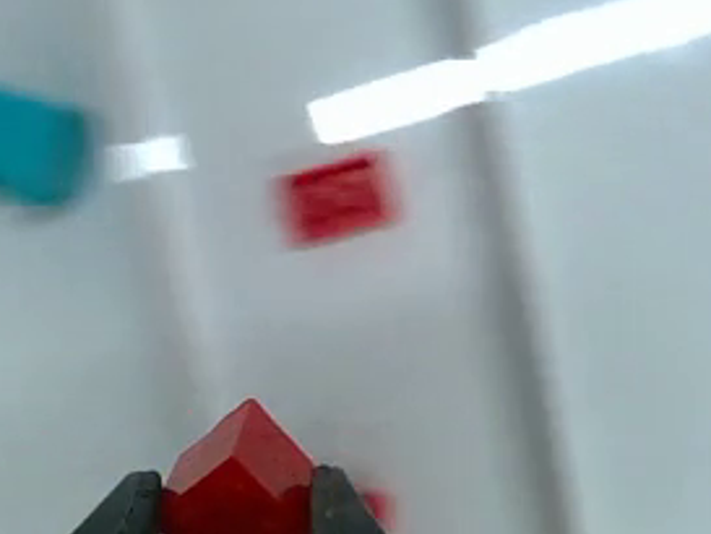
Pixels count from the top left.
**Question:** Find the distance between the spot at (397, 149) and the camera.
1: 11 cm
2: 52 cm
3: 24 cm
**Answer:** 3

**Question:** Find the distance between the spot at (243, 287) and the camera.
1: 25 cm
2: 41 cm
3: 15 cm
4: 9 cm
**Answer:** 1

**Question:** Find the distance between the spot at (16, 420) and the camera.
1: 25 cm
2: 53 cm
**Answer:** 1

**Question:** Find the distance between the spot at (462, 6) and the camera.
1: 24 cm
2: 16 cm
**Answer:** 1

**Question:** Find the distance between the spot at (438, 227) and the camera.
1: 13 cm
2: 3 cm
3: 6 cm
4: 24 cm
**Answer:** 4

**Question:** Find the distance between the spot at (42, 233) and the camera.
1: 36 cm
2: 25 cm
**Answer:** 2

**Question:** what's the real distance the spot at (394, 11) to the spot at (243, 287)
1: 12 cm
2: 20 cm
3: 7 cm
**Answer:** 3

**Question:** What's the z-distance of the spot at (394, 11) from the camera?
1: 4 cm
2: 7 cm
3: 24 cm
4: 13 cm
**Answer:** 3

